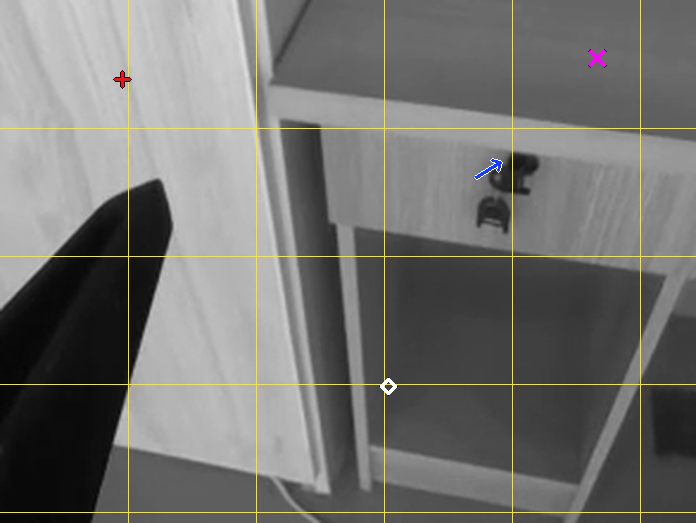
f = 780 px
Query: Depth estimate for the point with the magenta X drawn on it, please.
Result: 51.0 centimetres.
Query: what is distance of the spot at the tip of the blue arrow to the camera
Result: 51.7 centimetres.
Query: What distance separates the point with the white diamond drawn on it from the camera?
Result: 97.4 centimetres.
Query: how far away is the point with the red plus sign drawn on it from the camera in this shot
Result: 52.6 centimetres.
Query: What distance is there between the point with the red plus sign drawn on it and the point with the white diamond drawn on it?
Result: 56.5 centimetres.
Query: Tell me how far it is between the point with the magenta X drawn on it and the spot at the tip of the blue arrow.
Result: 9.7 centimetres.
